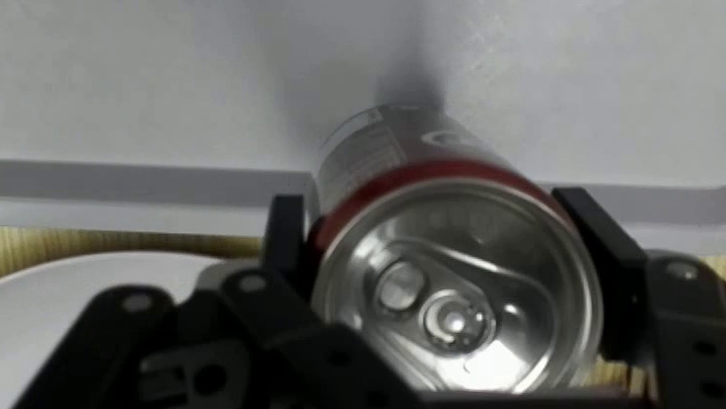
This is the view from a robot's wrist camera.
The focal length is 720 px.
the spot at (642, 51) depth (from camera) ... 0.26 meters
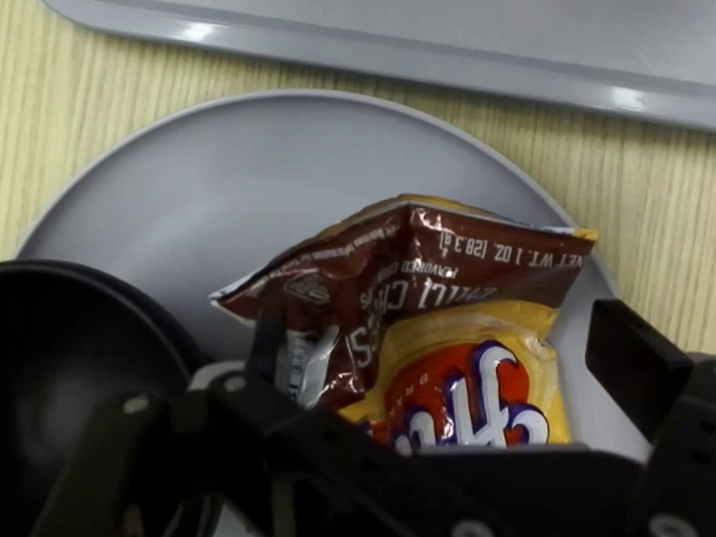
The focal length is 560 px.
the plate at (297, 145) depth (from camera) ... 0.22 meters
